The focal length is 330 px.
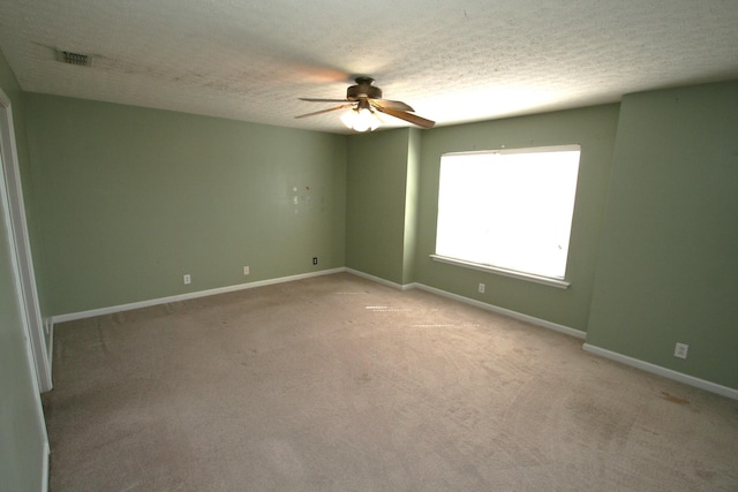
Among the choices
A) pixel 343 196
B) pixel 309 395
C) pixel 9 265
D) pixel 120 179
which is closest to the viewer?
pixel 9 265

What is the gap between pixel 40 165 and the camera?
318 centimetres

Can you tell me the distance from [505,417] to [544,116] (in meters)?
2.97

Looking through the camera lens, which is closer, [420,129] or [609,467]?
[609,467]

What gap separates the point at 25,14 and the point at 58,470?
91.2 inches

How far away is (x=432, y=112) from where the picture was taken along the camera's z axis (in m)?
3.54

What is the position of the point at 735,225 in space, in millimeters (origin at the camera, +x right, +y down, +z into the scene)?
(2653, -150, 2367)

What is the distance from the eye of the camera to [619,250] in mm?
2881

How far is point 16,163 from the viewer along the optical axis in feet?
7.18

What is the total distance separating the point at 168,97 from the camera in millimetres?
3211

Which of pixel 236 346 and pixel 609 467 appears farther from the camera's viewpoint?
pixel 236 346

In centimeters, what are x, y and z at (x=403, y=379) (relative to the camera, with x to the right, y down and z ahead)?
(27, 106, 258)

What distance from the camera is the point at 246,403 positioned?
2258 millimetres

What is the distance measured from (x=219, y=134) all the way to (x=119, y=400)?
3.16 m

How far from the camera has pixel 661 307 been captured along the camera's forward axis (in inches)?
107

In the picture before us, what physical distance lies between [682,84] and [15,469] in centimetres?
429

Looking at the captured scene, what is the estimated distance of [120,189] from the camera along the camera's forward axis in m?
3.62

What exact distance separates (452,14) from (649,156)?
2.24m

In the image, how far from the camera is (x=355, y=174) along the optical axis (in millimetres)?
5367

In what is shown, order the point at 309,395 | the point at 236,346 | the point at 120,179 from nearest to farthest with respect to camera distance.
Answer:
the point at 309,395, the point at 236,346, the point at 120,179

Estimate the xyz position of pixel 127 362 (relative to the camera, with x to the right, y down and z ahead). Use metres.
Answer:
(-2.02, 0.97, 2.73)

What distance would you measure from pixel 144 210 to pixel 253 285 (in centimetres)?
167

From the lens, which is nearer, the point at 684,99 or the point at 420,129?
the point at 684,99
